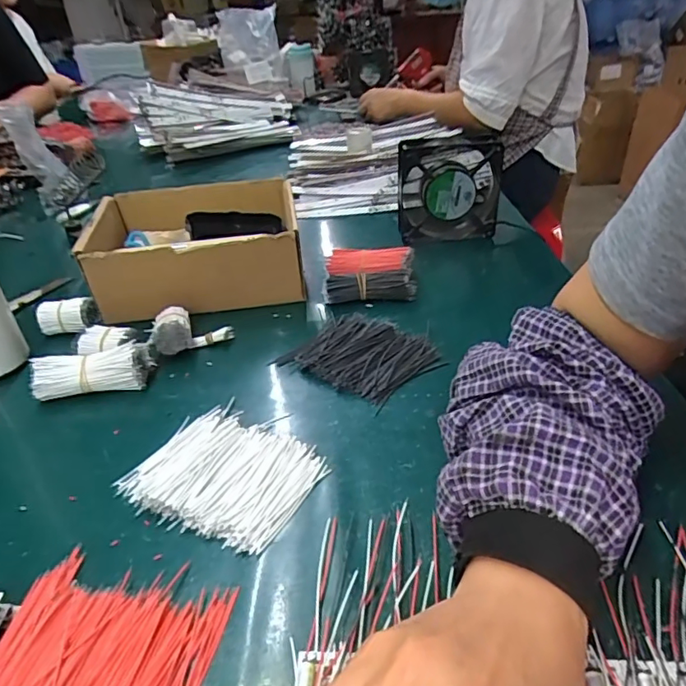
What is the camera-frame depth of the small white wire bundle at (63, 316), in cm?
53.8
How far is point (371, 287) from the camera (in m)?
0.55
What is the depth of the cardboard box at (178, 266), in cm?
60.2
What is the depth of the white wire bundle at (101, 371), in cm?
46.0
